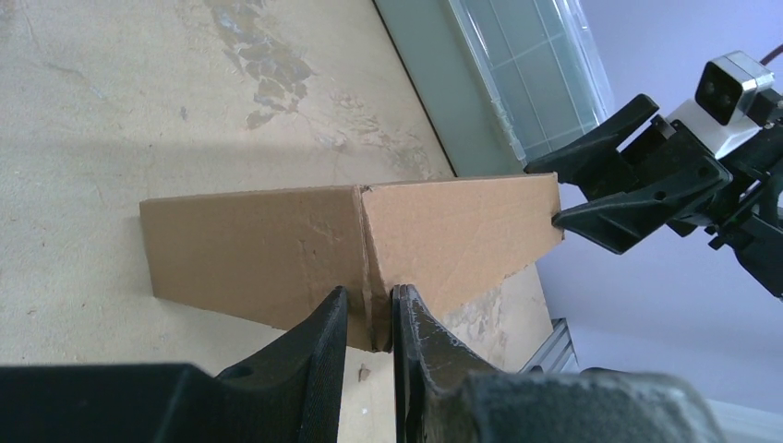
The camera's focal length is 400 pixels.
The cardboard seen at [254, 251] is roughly 6 centimetres across.
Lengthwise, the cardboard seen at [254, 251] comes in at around 26 centimetres.
